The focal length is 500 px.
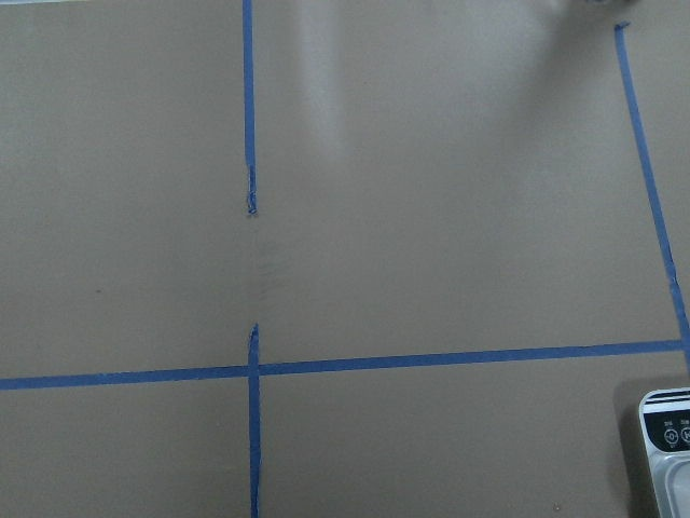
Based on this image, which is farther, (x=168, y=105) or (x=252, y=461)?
(x=168, y=105)

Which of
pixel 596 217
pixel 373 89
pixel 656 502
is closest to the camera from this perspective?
pixel 656 502

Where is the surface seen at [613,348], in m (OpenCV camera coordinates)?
(0.247, 0.079, 0.461)

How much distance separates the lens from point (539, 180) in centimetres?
49.8

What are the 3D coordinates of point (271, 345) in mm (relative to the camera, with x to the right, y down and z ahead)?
(-68, 77, 460)

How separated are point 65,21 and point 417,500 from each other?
0.60 meters

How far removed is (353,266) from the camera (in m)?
0.48

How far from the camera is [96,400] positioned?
1.467ft

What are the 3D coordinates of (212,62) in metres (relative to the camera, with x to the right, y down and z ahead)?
(-0.140, -0.210, 0.528)

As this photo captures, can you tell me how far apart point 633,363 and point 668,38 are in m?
0.35

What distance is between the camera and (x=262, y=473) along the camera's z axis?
43.4cm

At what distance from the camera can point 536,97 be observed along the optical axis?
0.52 meters

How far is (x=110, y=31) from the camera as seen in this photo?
0.54 metres

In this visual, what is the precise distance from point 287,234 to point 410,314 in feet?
0.46

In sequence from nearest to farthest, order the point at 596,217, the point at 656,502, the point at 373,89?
the point at 656,502, the point at 596,217, the point at 373,89

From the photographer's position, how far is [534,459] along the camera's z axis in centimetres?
43.7

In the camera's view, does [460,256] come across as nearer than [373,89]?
Yes

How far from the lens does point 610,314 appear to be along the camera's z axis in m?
0.47

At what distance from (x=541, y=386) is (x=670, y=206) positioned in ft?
0.73

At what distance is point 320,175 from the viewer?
1.638ft

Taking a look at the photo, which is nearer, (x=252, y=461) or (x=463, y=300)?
(x=252, y=461)

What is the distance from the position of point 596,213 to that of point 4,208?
1.900 feet

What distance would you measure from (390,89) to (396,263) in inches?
7.32
